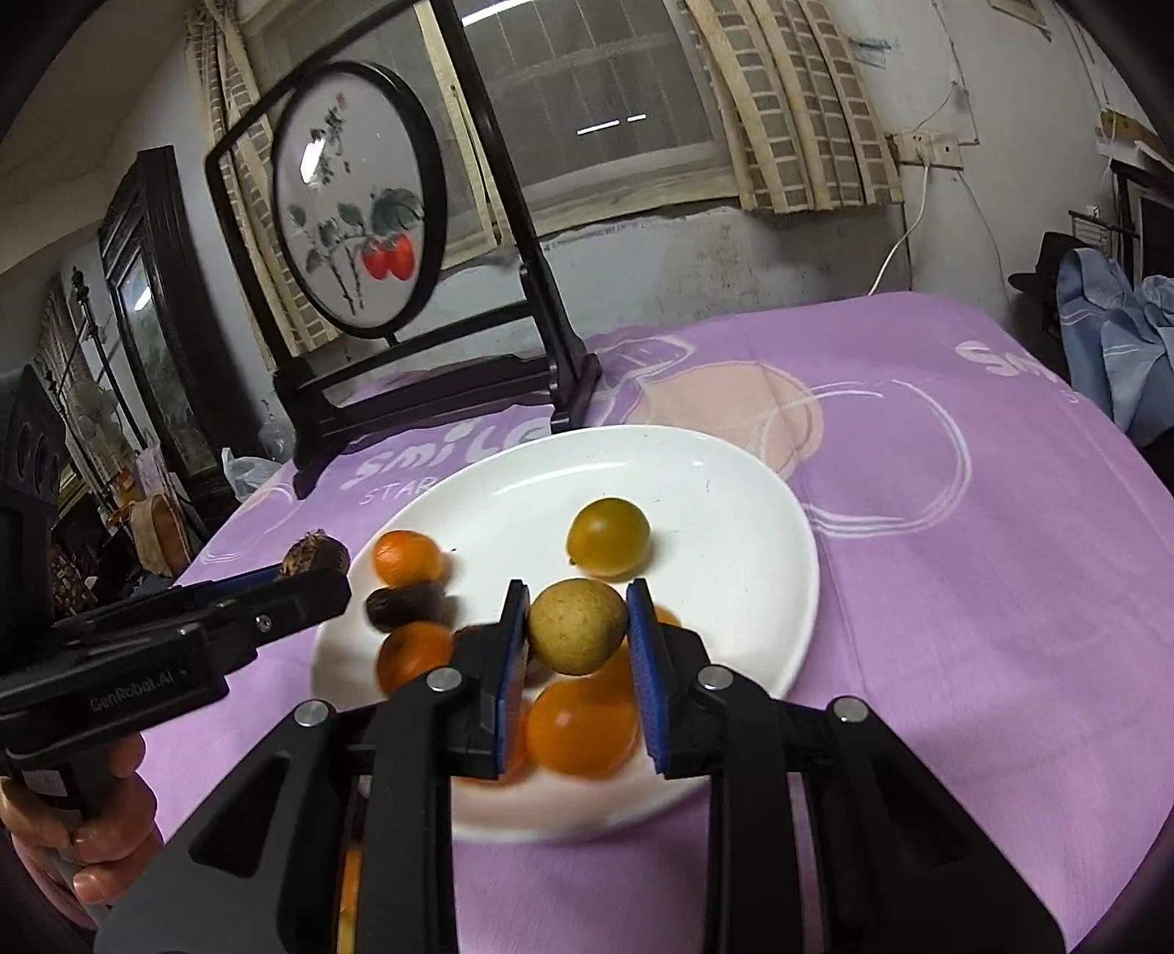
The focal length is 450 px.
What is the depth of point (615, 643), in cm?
10.8
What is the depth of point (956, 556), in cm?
15.5
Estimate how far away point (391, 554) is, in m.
0.238
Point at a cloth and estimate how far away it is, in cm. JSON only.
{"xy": [968, 501], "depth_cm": 17.3}
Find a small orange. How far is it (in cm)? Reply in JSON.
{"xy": [409, 558], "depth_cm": 23.8}
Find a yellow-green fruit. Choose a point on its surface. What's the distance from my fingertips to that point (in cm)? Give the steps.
Where the fingertips would meet: pixel (585, 603), depth ~ 12.9 cm
Yellow-green fruit: pixel (577, 617), depth ~ 10.3 cm
Forward = object depth - fingertip depth = 10.3 - 12.9 = -2.6 cm
Right of the fingertips ~ -0.2 cm
Down from the fingertips ~ -0.4 cm
Straight-line distance = sqrt(forward**2 + right**2 + down**2) = sqrt((-2.6)**2 + (-0.2)**2 + (-0.4)**2) = 2.6 cm
